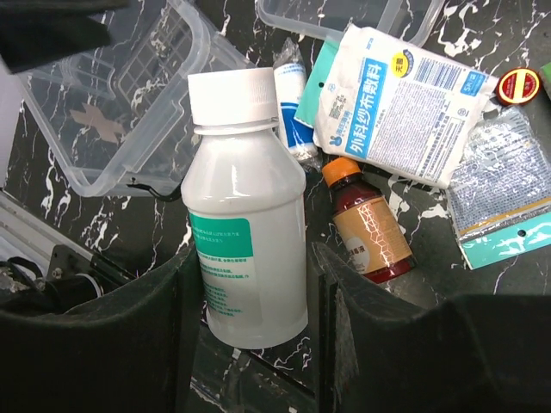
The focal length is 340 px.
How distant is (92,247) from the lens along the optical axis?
1.452 feet

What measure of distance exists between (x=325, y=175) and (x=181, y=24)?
0.845ft

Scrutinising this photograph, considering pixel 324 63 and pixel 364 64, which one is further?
pixel 324 63

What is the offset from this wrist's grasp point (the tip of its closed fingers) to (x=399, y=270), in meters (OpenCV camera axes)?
(0.095, 0.026, 0.088)

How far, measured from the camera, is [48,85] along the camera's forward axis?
0.34 meters

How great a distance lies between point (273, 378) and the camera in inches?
12.86

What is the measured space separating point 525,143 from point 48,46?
13.53 inches

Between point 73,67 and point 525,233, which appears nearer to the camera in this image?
point 525,233

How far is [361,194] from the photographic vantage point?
25.0 centimetres

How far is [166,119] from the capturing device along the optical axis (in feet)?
0.76

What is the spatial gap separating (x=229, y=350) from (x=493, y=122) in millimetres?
311

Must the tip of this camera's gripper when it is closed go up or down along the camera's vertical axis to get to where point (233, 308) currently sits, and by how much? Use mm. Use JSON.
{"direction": "down", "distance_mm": 19}

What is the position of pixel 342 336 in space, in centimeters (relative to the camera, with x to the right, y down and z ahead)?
(1.7, 3.2, 8.5)

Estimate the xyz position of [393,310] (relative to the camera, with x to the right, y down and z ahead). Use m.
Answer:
(0.025, 0.021, 0.072)

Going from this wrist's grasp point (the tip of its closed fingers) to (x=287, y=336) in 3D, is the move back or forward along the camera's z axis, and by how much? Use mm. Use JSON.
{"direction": "back", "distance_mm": 19}

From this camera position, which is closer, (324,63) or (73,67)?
(324,63)

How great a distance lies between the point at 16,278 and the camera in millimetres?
334

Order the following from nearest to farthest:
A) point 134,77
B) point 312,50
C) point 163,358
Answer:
point 163,358
point 312,50
point 134,77

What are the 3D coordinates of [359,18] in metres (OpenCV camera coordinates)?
(0.072, -0.166, 0.292)

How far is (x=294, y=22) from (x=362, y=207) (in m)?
0.18

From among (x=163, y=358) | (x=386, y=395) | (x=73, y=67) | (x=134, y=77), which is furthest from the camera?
(x=134, y=77)

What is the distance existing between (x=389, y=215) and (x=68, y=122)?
30.5cm

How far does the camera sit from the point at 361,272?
24.9 cm

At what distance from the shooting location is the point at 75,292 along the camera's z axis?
388mm

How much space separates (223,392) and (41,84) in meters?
0.36

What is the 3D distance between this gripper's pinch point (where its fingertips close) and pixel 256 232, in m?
0.04

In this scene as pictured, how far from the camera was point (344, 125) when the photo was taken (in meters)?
0.26
